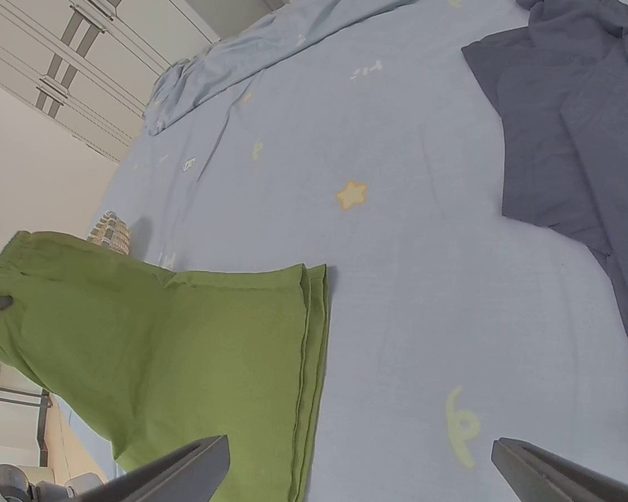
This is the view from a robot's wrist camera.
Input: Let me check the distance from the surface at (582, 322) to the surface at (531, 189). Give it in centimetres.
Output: Looks like 10.6 centimetres.
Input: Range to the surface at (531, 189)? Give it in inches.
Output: Around 7.3 inches.
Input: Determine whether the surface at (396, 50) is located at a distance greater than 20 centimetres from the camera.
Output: yes
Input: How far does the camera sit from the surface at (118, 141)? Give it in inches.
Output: Looks like 76.7 inches.
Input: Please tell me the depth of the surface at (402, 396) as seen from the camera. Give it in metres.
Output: It's 0.176 metres away.
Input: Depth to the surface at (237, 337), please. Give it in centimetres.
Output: Depth: 27.7 centimetres.
